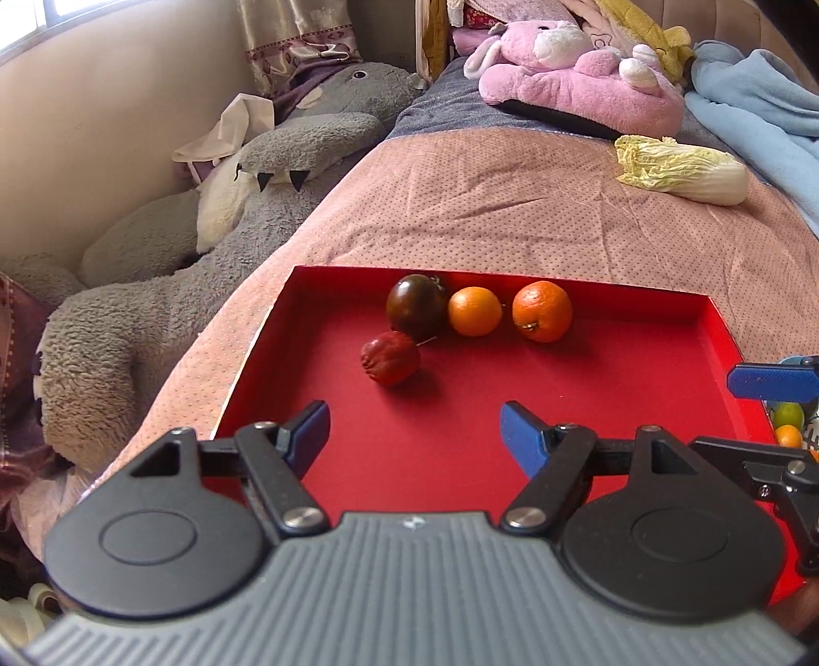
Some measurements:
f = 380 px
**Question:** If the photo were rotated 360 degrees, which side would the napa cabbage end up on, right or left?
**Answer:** right

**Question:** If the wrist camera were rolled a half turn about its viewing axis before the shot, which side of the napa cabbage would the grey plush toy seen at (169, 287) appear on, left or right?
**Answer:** right

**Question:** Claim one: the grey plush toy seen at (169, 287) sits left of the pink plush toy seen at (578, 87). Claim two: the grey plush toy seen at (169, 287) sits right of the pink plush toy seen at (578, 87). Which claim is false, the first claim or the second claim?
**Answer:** the second claim

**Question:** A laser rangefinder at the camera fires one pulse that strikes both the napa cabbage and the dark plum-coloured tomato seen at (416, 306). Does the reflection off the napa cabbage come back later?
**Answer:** yes

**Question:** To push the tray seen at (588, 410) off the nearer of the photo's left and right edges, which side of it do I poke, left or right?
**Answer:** left

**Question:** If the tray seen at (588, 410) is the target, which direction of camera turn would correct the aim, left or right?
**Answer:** right

